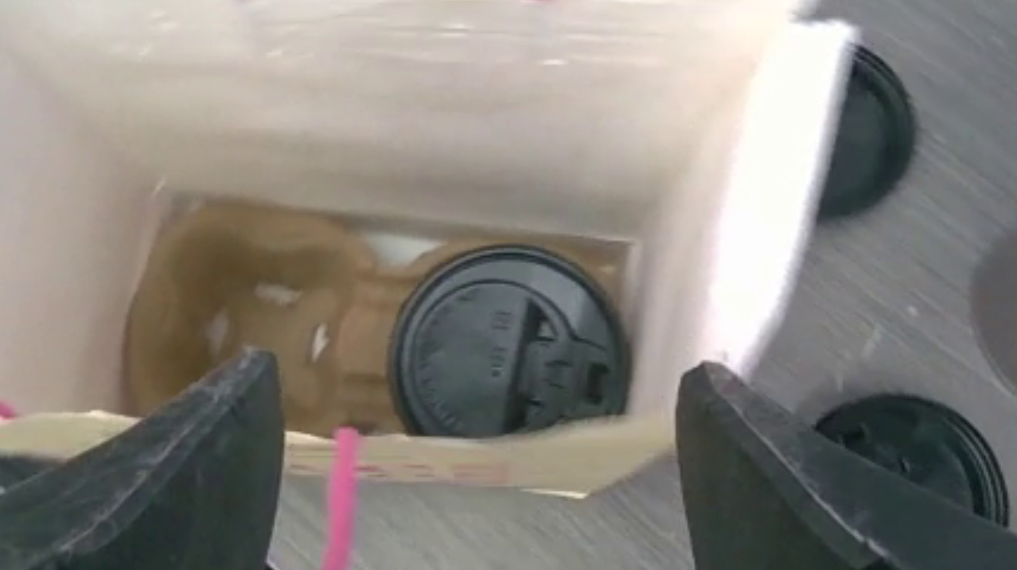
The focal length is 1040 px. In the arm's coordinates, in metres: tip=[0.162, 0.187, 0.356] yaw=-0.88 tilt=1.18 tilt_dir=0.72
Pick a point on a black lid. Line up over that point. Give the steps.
Black lid: pixel (507, 339)
Going straight down, the gripper lands at: (540, 519)
Error right in the image: about -0.008 m
Error up in the image: about 0.056 m
Image right, in the arm's axes = (cos(yaw), sin(yaw)) = (cos(-0.88), sin(-0.88)) = (0.637, -0.771)
Image up, in the arm's axes = (-sin(yaw), cos(yaw)) = (0.771, 0.637)
Move = error right * image right + error up * image up = -0.008 * (0.637, -0.771) + 0.056 * (0.771, 0.637) = (0.038, 0.042) m
Target = tip + move = (0.162, 0.187) + (0.038, 0.042) = (0.200, 0.229) m
Length of the move = sqrt(0.038^2 + 0.042^2) = 0.057 m
Lined up already (within 0.02 m)? 0.057 >= 0.02, so no
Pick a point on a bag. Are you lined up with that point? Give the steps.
Bag: pixel (583, 106)
Going straight down, the gripper lands at: (540, 519)
Error right in the image: about 0.020 m
Error up in the image: about 0.116 m
Image right, in the arm's axes = (cos(yaw), sin(yaw)) = (cos(-0.88), sin(-0.88)) = (0.637, -0.771)
Image up, in the arm's axes = (-sin(yaw), cos(yaw)) = (0.771, 0.637)
Move = error right * image right + error up * image up = 0.020 * (0.637, -0.771) + 0.116 * (0.771, 0.637) = (0.102, 0.058) m
Target = tip + move = (0.162, 0.187) + (0.102, 0.058) = (0.264, 0.245) m
Length of the move = sqrt(0.102^2 + 0.058^2) = 0.117 m
Lined up (within 0.02 m)? 0.117 >= 0.02, so no
